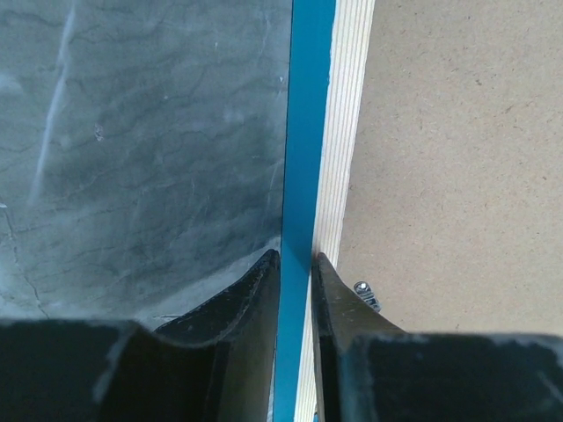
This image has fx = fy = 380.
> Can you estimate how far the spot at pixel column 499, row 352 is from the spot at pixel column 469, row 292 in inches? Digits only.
7.9
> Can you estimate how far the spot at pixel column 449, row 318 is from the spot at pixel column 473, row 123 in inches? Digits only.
4.6
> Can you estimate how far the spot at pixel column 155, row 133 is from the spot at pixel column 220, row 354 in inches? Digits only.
3.0
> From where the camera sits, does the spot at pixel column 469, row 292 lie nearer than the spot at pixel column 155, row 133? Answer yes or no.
no
